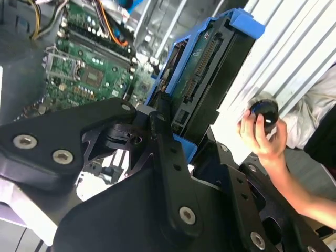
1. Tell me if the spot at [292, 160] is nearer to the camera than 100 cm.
No.
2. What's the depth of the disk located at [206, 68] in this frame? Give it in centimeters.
Approx. 11.9 cm.
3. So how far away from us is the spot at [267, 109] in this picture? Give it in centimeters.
Approx. 44.9 cm.
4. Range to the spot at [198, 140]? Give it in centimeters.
Approx. 12.6 cm.
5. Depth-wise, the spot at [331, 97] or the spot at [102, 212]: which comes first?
The spot at [102, 212].
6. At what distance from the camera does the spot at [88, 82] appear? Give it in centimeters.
Approx. 45.7 cm.
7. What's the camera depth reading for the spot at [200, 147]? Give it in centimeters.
Approx. 12.8 cm.
